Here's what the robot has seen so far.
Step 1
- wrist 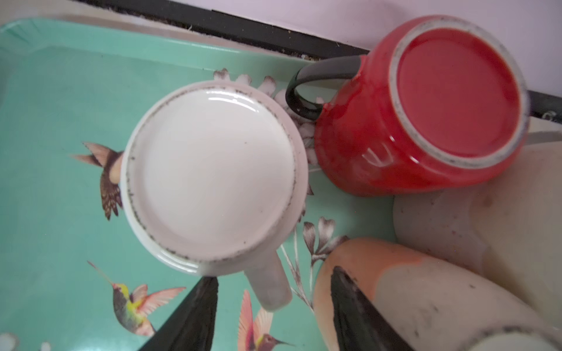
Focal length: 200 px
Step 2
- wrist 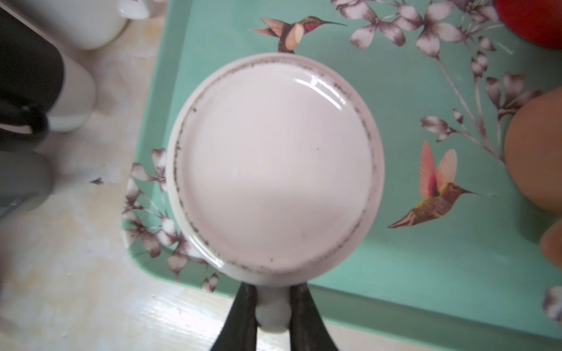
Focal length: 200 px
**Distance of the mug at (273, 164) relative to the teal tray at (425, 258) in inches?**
It's about 5.7 inches.

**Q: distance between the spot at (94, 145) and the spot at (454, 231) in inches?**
I'd say 12.5 inches.

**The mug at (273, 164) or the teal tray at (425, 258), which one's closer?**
The mug is nearer.

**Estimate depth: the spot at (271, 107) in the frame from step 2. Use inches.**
Approximately 3.0 inches.

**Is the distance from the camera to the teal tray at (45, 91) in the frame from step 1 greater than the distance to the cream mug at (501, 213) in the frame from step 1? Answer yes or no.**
Yes.

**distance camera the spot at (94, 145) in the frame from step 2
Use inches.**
Maybe 7.5 inches.

